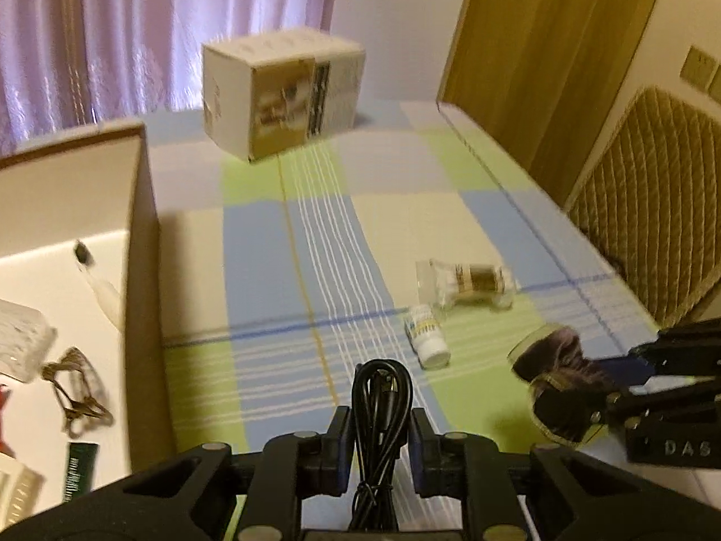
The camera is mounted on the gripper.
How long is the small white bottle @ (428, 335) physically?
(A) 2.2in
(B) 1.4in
(A)
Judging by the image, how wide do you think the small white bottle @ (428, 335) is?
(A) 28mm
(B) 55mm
(A)
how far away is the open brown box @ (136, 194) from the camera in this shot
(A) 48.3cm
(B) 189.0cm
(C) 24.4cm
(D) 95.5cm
(C)
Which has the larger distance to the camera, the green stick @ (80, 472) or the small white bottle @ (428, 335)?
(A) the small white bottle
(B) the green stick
(A)
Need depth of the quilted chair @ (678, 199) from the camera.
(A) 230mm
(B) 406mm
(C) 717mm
(C)
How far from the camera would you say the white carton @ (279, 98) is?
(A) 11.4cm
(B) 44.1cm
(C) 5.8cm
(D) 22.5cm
(B)
